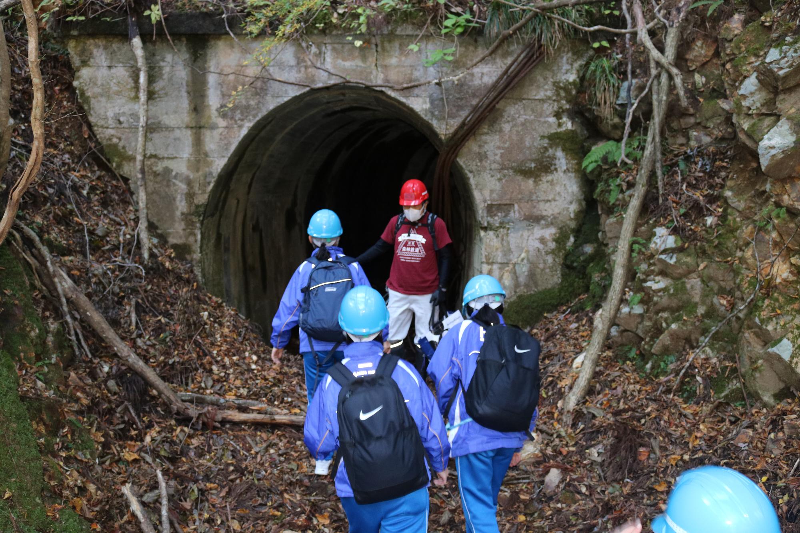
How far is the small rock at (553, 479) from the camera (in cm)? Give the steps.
Opposite edges: (557, 468), (545, 493)
Actual span ≈ 19.9 cm
Apparent span = √((557 - 545)² + (493 - 468)²) = 28 px
Focal length ≈ 660 px
Distance = focal length × actual span / apparent span = 660 × 19.9 / 28 = 469.1 cm
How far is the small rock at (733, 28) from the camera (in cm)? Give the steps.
Opposite edges: (718, 36), (745, 15)
Actual span ≈ 28.7 cm
Apparent span = √((745 - 718)² + (36 - 15)²) = 34 px
Distance = focal length × actual span / apparent span = 660 × 28.7 / 34 = 557.1 cm
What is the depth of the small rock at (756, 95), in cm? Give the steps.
Opposite edges: (754, 72), (754, 113)
Actual span ≈ 31.6 cm
Apparent span = 113 - 72 = 41 px
Distance = focal length × actual span / apparent span = 660 × 31.6 / 41 = 508.7 cm
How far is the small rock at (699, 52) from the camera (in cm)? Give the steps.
Opposite edges: (708, 36), (690, 70)
Actual span ≈ 33.7 cm
Apparent span = √((708 - 690)² + (70 - 36)²) = 38 px
Distance = focal length × actual span / apparent span = 660 × 33.7 / 38 = 585.3 cm
